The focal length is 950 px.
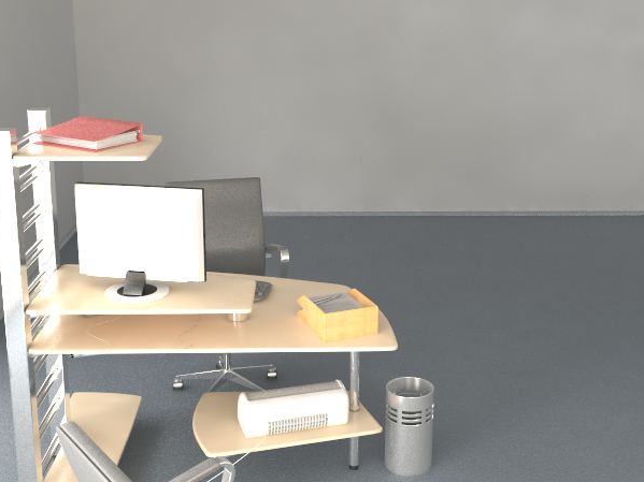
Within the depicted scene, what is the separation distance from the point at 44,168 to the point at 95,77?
4.16 meters

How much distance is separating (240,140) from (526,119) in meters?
2.43

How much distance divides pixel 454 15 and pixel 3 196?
5130 millimetres

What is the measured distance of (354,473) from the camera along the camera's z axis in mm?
4183

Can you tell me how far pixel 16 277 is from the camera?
3.56m

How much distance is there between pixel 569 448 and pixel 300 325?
1456mm

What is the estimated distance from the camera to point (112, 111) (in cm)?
796

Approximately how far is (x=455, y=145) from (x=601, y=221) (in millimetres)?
1401

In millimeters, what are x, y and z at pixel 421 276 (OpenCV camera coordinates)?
(702, 247, 6682)

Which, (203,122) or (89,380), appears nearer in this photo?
(89,380)

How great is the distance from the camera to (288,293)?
422 cm

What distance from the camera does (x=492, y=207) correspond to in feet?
27.0

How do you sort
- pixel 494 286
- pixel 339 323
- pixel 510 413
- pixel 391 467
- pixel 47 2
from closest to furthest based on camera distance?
pixel 339 323
pixel 391 467
pixel 510 413
pixel 494 286
pixel 47 2

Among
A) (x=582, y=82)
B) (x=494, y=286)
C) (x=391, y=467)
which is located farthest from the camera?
(x=582, y=82)

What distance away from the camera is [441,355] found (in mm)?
5377

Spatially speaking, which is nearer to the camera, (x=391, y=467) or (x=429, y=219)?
(x=391, y=467)

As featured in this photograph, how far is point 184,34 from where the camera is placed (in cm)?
778

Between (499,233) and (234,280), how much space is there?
4.20 meters

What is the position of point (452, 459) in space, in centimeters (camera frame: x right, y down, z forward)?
(58, 97, 429)

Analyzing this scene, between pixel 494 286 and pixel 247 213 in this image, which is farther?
pixel 494 286

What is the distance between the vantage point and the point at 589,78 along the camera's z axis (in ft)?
26.0

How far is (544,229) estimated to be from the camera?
7.82 m

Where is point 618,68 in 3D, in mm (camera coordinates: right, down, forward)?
(2503, -1459, 7900)
